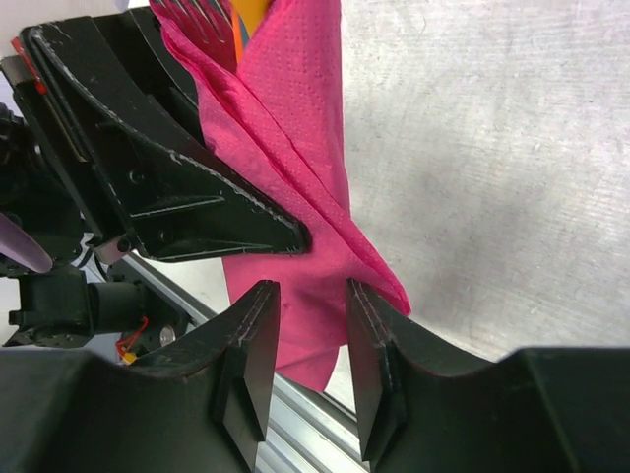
The gripper's remaining advance to be level with the magenta-pink paper napkin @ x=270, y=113 is 2.7 centimeters.
Relative to the end effector, the magenta-pink paper napkin falls on the left.
